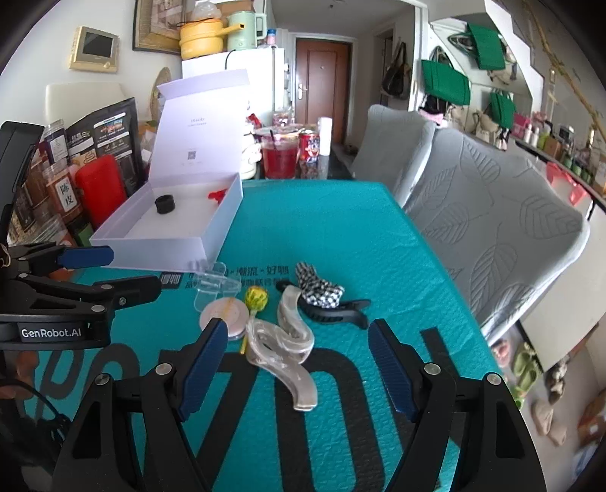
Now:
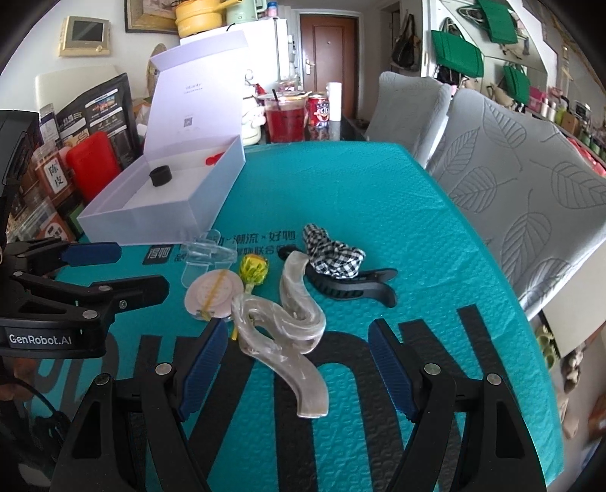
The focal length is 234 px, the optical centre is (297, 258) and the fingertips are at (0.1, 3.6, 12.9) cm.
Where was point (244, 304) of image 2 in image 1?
[254, 326]
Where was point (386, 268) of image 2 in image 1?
[361, 299]
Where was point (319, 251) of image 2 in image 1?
[309, 287]
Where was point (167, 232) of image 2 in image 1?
[178, 262]
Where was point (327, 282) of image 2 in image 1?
[314, 310]
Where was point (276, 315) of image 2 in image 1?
[277, 334]
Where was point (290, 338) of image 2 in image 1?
[288, 351]
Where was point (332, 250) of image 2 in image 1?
[319, 287]
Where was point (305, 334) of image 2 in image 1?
[299, 348]
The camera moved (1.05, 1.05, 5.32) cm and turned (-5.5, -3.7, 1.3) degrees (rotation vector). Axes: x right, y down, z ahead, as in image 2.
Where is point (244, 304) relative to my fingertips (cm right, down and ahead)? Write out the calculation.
In image 1: (254, 326)
Lens distortion: small
Without the rotation = (254, 326) rotated by (5.5, 3.7, -1.3) degrees = (272, 302)
Disparity in x = 272 - 244 = 28 px
Pixels from centre = 272 - 297 = -25 px
Depth = (focal length * move right - pixels from centre * move ahead) / disparity = (234 * 1.05 - (-25) * 5.32) / 28 = (245.7 - (-133)) / 28 = 378.7 / 28 = 13.5 cm
Right of the camera = (x - centre x) * depth / focal length = (244 - 297) * 13.5 / 234 = -3.1 cm
Down from the camera = (y - centre y) * depth / focal length = (304 - 258) * 13.5 / 234 = 2.7 cm
From the fingertips = (right, down, depth) - fingertips = (-3.1, 2.7, 13.5) - (0.1, 3.6, 12.9) = (-3.2, -0.9, 0.6) cm
Is that point where the fingertips would close? maybe
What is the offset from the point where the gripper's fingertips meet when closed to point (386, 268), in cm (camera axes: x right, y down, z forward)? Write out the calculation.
In image 1: (361, 299)
Lens distortion: small
Without the rotation = (361, 299) rotated by (5.5, 3.7, -1.3) degrees = (377, 275)
Disparity in x = 377 - 386 = -9 px, too small to triangulate
Depth by eye ~ 19.2 cm
Right of the camera ~ 7.7 cm
Down from the camera ~ 0.9 cm
From the fingertips = (right, down, depth) - fingertips = (7.7, 0.9, 19.2) - (0.1, 3.6, 12.9) = (7.6, -2.7, 6.3) cm
Is that point where the fingertips would close? no
